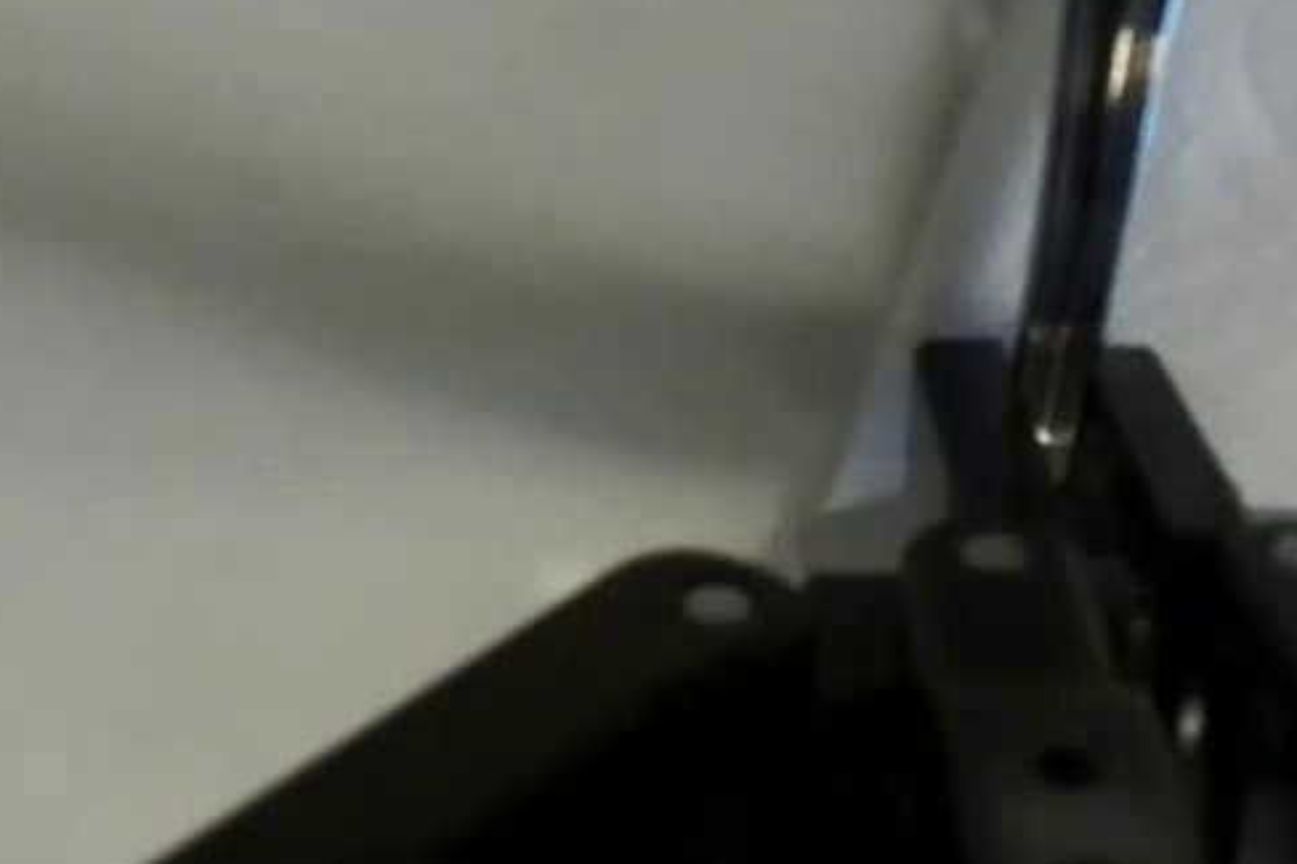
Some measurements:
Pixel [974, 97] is 0 cm above the table.
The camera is 13 cm above the table.
